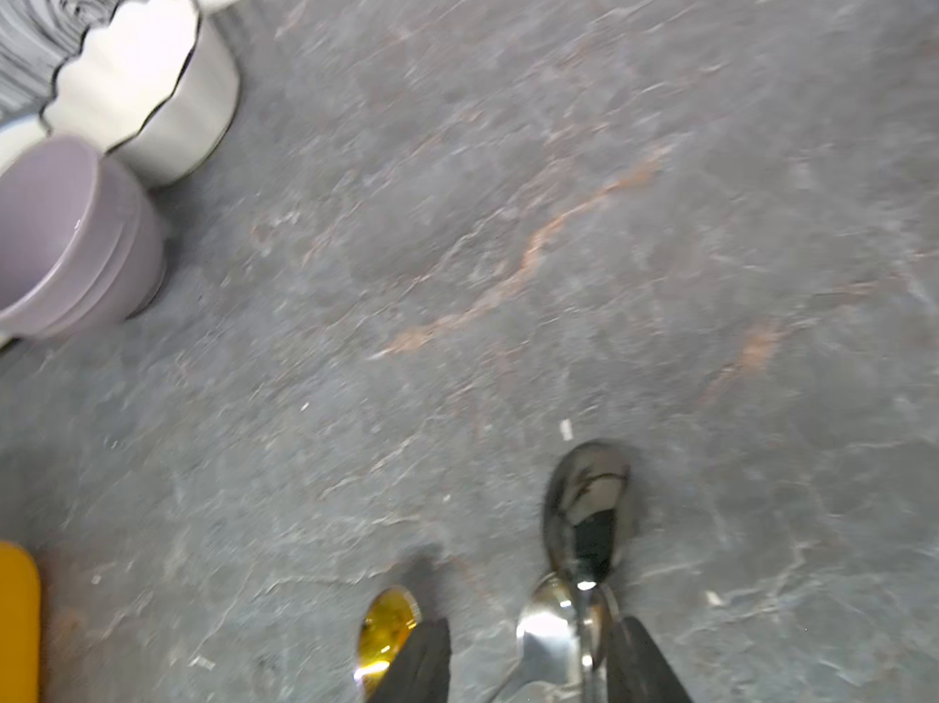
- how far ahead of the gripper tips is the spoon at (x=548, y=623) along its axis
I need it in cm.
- 6 centimetres more.
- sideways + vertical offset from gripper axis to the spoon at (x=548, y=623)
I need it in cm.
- It's 1 centimetre right and 8 centimetres down.
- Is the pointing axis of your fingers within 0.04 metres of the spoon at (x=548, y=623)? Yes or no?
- no
